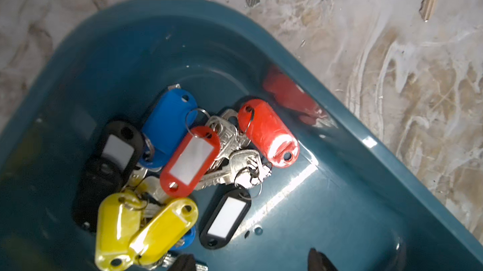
need width of the yellow tag at pixel (173, 221)
Use cm. Leave out the unit.
2.1
Estimate the camera's range to the blue tag at pixel (164, 130). Use cm. Leave out the unit.
12.9
Give the depth of the yellow tag at pixel (173, 221) relative to the camera. Use cm. Leave out the unit.
14.0
